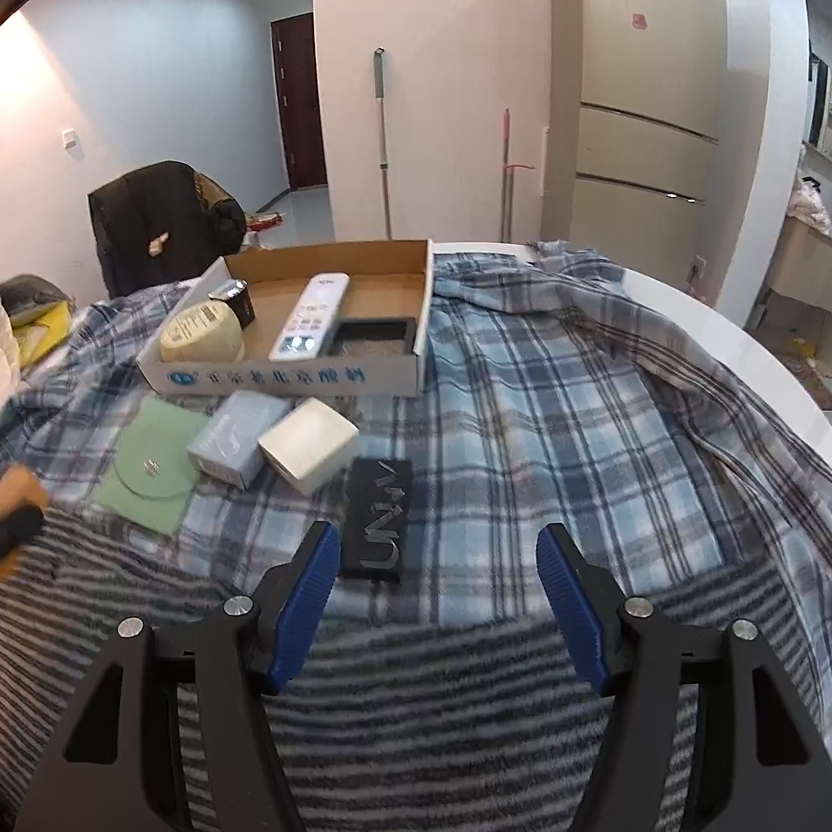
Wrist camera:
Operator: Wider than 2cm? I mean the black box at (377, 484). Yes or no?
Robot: Yes.
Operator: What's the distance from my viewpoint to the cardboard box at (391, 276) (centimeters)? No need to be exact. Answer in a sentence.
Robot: The depth of the cardboard box at (391, 276) is 39cm.
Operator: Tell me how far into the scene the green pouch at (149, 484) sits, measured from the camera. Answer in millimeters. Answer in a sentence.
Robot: The distance from the camera to the green pouch at (149, 484) is 208mm.
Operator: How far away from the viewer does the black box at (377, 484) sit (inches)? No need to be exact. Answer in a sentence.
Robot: Seen from the camera, the black box at (377, 484) lies at a depth of 8in.
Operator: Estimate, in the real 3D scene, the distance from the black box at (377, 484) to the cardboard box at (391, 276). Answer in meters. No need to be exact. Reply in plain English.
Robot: Straight-line distance, the black box at (377, 484) to the cardboard box at (391, 276): 0.26m.
